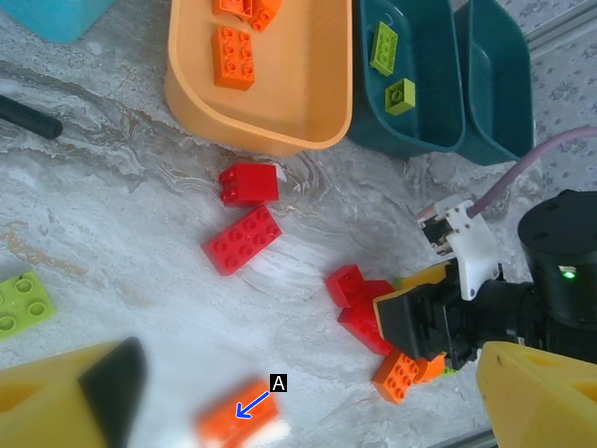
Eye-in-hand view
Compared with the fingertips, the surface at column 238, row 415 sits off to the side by 6 centimetres left.
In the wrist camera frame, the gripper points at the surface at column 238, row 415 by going down.
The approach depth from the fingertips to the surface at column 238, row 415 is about 13 centimetres.
